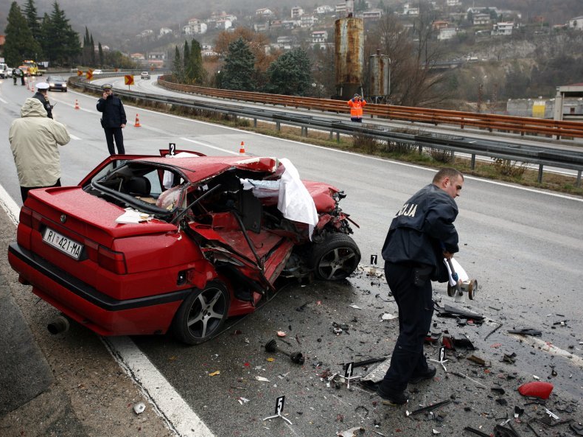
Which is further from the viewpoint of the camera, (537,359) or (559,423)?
(537,359)

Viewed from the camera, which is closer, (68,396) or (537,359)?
(68,396)

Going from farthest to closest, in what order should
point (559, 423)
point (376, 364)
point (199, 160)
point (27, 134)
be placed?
1. point (27, 134)
2. point (199, 160)
3. point (376, 364)
4. point (559, 423)

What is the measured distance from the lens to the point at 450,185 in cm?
386

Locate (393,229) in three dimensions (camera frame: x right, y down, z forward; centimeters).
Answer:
(73, 8, 380)

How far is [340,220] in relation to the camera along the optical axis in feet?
19.4

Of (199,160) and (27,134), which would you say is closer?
(199,160)

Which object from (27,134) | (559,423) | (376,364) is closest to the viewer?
(559,423)

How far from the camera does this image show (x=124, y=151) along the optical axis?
14004 millimetres

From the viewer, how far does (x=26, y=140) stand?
21.0ft

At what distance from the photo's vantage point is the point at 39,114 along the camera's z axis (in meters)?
6.57

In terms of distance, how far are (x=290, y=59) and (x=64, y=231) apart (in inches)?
1883

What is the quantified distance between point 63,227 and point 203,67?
7588 cm

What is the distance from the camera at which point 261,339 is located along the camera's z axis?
4.58 m

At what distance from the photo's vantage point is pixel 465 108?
75591mm

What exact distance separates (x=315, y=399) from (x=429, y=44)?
219ft

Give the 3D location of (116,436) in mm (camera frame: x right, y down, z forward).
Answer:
(-1063, 1328, 3253)

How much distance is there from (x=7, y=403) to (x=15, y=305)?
1.60 meters

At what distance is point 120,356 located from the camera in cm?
421

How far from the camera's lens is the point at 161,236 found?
399cm

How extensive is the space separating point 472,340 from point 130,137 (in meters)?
15.3

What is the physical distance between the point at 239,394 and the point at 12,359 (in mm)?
1827

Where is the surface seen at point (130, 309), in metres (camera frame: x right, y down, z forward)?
(-1.15, 0.65, 3.82)
